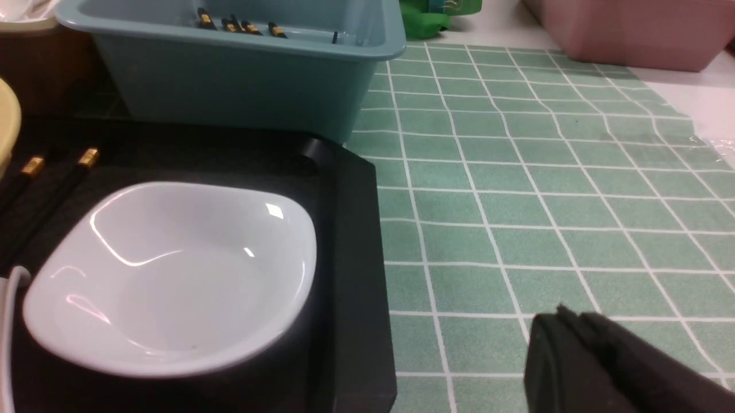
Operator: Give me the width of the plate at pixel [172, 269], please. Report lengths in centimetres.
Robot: ~13.0 centimetres.
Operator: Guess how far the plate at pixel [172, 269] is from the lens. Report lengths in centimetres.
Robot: ~29.4 centimetres.
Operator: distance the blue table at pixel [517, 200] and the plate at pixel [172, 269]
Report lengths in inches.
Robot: ~9.6 inches.
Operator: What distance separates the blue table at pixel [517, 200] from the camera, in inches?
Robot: ~15.4 inches.
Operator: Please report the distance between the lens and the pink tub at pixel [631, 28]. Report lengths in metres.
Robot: ~0.598 metres.
